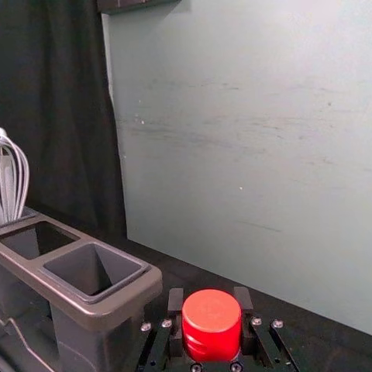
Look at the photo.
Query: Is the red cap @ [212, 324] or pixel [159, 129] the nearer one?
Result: the red cap @ [212, 324]
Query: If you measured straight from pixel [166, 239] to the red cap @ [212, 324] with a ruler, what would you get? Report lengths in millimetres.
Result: 852 millimetres
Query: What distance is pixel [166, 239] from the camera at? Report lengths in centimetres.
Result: 96.9 centimetres
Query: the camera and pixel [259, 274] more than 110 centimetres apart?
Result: no
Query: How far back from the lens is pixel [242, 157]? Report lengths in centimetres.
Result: 73.6 centimetres
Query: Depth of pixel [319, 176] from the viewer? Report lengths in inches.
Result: 25.4 inches
